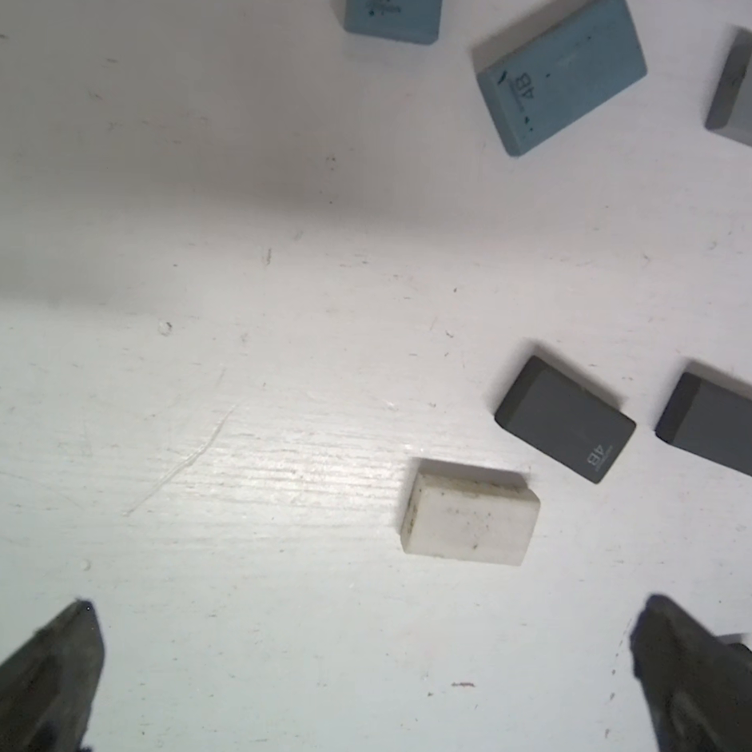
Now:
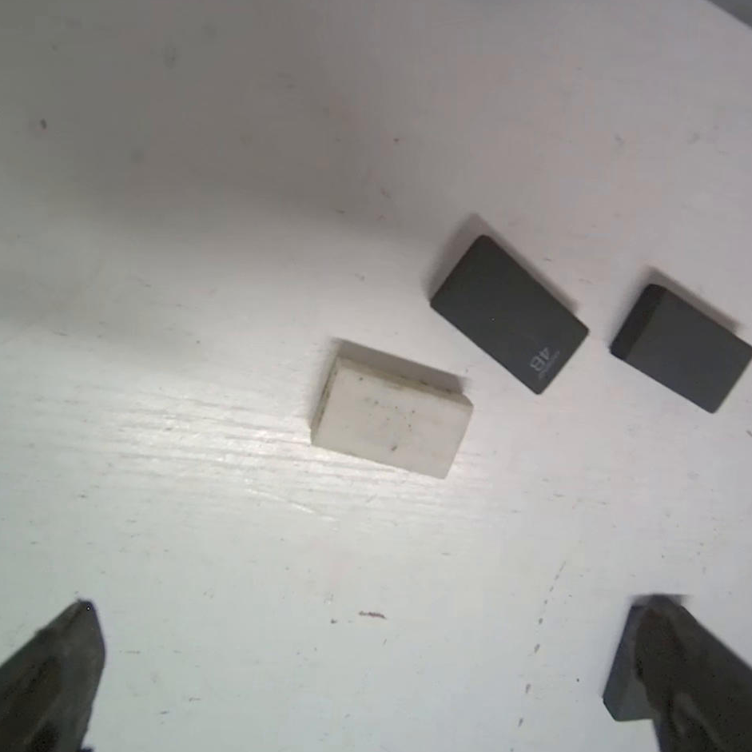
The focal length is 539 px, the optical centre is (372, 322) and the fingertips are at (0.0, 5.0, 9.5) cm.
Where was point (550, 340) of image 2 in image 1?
[602, 438]
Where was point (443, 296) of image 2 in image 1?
[505, 412]
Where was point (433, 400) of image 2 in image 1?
[505, 502]
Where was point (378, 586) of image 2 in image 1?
[467, 659]
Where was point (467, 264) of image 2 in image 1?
[523, 384]
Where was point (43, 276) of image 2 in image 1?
[174, 445]
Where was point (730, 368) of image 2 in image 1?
out of view
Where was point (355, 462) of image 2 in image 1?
[442, 561]
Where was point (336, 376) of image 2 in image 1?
[420, 492]
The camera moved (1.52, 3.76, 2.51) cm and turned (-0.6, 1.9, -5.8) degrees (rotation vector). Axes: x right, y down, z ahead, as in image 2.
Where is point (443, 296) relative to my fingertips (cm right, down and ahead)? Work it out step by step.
Same point in image 1: (505, 412)
Lens distortion: small
With the camera's turn undone = (505, 412) rotated by (0.6, -1.9, 5.8) degrees = (477, 418)
Parallax in y = 418 − 296 = 122 px
Pixels from centre = 418 − 322 = 96 px
Depth = (focal length × move down − pixels from centre × move ahead) ÷ parallax = (539 × 3.76 − 96 × 2.51) ÷ 122 = (2026.64 − 240.96) ÷ 122 = 1785.68 ÷ 122 = 14.6 cm
Right of the camera = (x − centre x) × depth ÷ focal length = (443 − 372) × 14.6 ÷ 539 = 1.9 cm
Down from the camera = (y − centre y) × depth ÷ focal length = (296 − 322) × 14.6 ÷ 539 = -0.7 cm
From the fingertips = (right, down, depth) − fingertips = (1.9, -0.7, 14.6) − (0.0, 5.0, 9.5) = (1.9, -5.7, 5.1) cm
Between the fingers? no
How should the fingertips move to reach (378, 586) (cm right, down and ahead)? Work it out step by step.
Same point in image 1: (467, 659)
Lens distortion: small, but non-square pixels can throw off triangulation
Estimated depth ≈ 18.6 cm
Right of the camera ≈ 0.2 cm
Down from the camera ≈ 8.5 cm
From the fingertips = (right, down, depth) − fingertips = (0.2, 8.5, 18.6) − (0.0, 5.0, 9.5) = (0.2, 3.5, 9.1) cm
Between the fingers? no
